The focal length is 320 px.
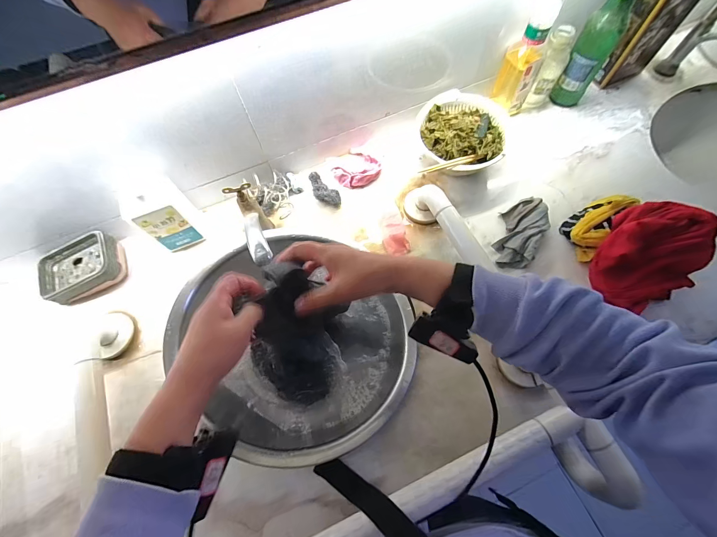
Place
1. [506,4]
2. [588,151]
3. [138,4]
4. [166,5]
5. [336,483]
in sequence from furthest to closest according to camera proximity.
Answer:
[166,5]
[588,151]
[506,4]
[138,4]
[336,483]

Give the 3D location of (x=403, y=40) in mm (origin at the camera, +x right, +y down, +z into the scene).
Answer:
(97, -489, 689)

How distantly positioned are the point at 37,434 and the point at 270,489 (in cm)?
37.1

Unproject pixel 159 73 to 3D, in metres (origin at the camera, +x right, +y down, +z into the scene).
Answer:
(-0.258, -0.253, 0.416)

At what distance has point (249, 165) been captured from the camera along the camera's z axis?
59.7 cm

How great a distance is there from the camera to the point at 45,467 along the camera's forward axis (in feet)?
1.563

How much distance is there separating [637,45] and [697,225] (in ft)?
1.410

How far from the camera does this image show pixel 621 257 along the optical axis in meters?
0.472

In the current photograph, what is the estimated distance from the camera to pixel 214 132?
520mm

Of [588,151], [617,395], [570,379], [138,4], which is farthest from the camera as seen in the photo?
[588,151]

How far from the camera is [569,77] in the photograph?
0.660 m

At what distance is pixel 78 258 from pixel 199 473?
525mm

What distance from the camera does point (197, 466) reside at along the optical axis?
0.270m

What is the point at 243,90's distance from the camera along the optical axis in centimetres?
47.5

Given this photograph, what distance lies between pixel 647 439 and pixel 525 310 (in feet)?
0.364

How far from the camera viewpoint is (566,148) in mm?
672

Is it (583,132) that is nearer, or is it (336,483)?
(336,483)

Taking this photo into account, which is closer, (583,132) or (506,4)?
(506,4)

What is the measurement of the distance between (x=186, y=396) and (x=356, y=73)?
66.6 cm

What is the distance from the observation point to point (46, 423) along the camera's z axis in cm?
50.1

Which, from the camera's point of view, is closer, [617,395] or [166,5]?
[617,395]

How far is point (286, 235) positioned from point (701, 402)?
522 millimetres

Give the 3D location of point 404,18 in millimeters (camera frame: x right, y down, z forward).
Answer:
(95, -516, 663)
